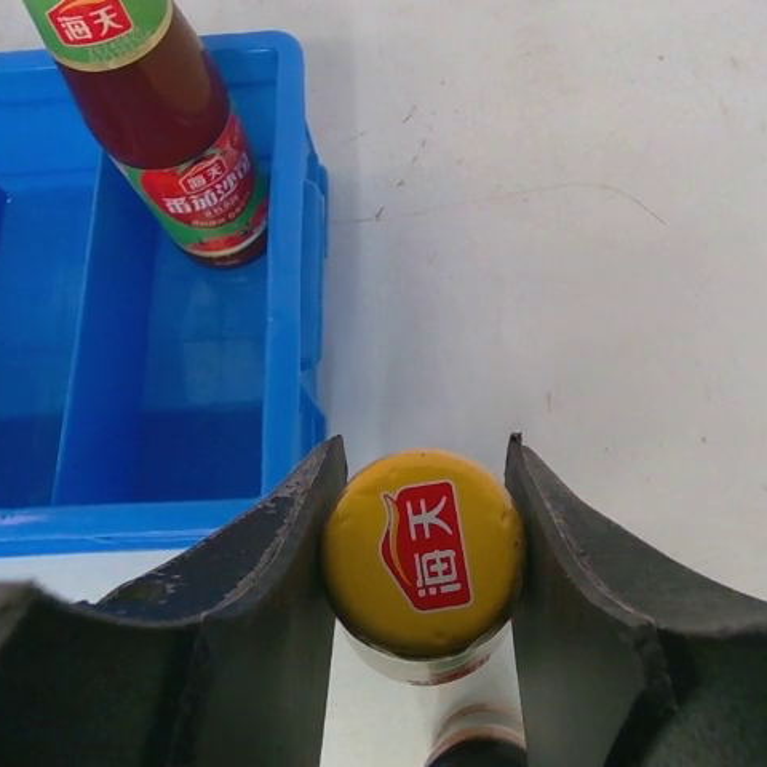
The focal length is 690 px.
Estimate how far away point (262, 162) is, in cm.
32.7
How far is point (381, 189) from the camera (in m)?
0.35
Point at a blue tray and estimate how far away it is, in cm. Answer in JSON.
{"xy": [85, 408], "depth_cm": 26.2}
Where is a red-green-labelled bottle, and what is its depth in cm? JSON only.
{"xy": [131, 56], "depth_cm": 21.3}
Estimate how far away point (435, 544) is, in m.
0.10
